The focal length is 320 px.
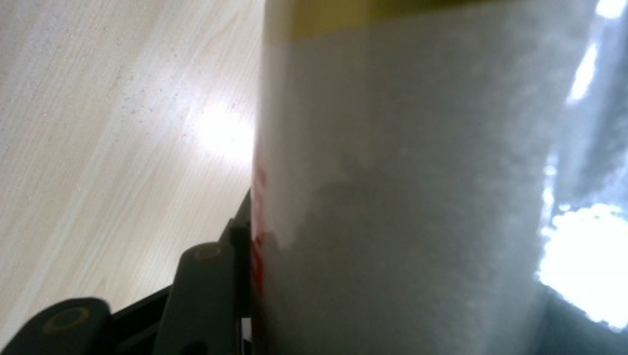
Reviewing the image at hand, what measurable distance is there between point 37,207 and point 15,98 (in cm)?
6.0

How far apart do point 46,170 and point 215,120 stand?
15.0cm

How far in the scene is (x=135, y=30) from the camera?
17.6cm

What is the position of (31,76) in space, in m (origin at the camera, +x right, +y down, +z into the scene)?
(-0.121, -0.044, 0.137)

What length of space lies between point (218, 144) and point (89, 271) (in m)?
0.152

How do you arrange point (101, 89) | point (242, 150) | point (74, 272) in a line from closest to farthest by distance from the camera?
point (101, 89)
point (74, 272)
point (242, 150)

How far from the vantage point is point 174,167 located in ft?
0.868

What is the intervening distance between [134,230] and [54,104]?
0.406ft

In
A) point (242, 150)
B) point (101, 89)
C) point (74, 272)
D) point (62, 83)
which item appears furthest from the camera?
point (242, 150)

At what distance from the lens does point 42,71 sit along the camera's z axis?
5.53 inches

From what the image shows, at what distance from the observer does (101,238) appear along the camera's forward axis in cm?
21.8

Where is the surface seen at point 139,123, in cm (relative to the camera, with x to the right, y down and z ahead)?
(-11.2, -3.6, 20.8)

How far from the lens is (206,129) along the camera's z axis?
0.946ft

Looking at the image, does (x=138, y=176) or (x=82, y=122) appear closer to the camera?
(x=82, y=122)

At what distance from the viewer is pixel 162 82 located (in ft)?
0.694

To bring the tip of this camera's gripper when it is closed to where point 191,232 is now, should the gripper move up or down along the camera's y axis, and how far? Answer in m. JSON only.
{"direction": "down", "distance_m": 0.050}

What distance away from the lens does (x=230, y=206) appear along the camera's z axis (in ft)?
1.373

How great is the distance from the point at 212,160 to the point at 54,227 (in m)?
0.156

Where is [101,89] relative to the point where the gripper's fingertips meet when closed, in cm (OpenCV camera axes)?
(-12.2, -5.6, 5.9)

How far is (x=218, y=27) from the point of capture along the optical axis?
245mm

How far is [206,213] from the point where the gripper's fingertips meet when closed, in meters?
0.280

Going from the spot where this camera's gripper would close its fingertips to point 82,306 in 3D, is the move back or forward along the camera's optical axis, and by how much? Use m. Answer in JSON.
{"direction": "back", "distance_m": 0.055}

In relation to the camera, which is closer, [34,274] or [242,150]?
[34,274]

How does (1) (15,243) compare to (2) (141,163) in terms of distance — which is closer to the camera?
(1) (15,243)

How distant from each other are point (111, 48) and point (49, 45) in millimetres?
31

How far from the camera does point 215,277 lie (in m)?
0.066

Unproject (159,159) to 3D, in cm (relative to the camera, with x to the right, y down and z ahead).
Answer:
(-11.5, -1.5, 24.1)
